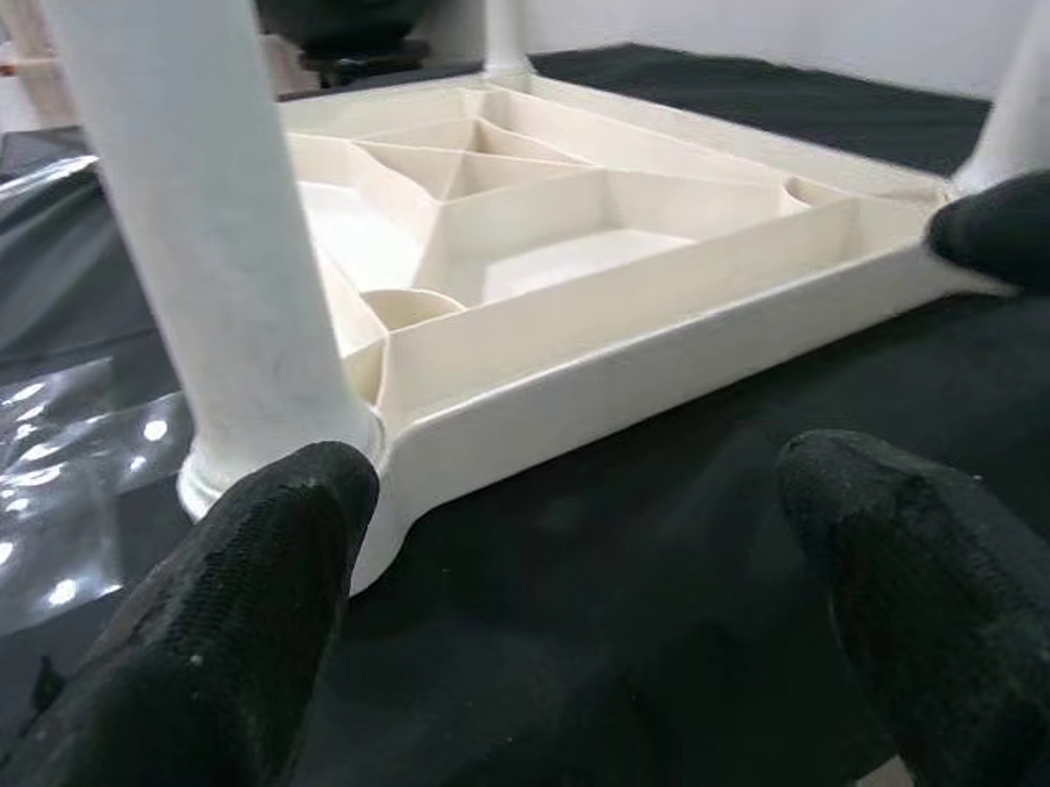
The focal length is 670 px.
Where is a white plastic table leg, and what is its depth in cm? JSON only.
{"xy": [166, 74], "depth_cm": 11.3}
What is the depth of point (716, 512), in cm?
19.5
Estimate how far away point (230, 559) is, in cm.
6.8
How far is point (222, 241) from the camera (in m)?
0.128
